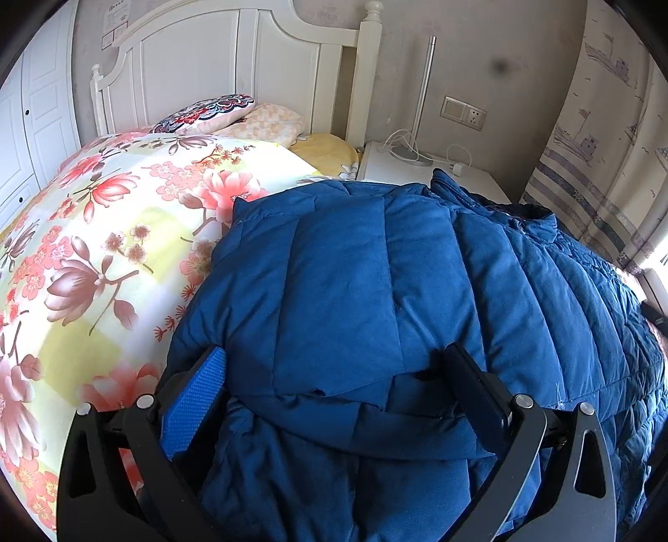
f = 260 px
camera-to-white nightstand at pixel (x=418, y=171) distance (cm): 72
3D dist the white headboard at pixel (x=209, y=75) to pixel (x=361, y=185) (cm): 101
pixel of the lamp pole: (x=421, y=94)
direct distance pixel (x=213, y=365)–the large blue padded jacket at pixel (x=376, y=271) (cm): 9
